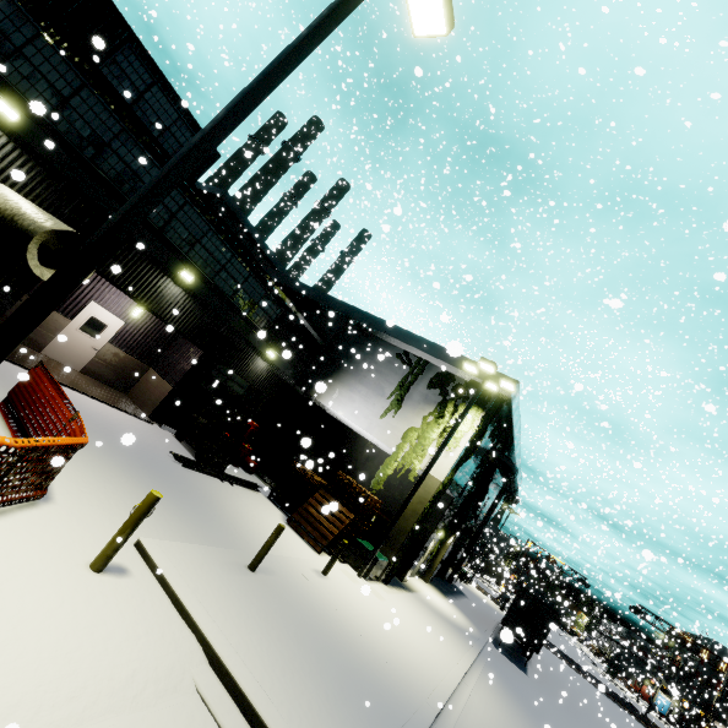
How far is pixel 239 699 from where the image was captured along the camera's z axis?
5.41m

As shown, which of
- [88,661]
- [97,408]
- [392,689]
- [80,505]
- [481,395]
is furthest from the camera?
[481,395]

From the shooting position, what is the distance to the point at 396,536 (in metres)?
17.0

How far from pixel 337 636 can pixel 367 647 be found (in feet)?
3.59

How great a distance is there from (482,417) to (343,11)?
15.7 metres

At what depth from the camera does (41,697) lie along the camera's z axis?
3.83 meters

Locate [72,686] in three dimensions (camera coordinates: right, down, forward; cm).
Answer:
(-301, 336, 412)

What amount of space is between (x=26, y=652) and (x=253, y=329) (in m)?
14.8

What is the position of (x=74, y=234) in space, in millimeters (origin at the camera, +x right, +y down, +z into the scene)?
(-5367, -2390, 7392)

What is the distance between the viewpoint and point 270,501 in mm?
17254

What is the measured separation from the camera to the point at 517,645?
2868 cm

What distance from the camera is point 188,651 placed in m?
5.64

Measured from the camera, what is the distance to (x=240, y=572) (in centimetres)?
865

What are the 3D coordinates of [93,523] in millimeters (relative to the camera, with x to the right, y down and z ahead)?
(-4727, 2821, 6969)

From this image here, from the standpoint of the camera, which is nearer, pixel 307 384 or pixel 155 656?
pixel 155 656

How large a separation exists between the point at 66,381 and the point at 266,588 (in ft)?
32.3

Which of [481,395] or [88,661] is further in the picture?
[481,395]

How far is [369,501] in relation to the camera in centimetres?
1628

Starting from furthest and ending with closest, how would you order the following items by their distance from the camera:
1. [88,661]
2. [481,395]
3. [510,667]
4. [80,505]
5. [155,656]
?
1. [510,667]
2. [481,395]
3. [80,505]
4. [155,656]
5. [88,661]

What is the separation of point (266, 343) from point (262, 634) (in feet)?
45.2

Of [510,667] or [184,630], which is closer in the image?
[184,630]

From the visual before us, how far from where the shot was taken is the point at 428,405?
65.3 ft

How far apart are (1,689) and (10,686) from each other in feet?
0.24
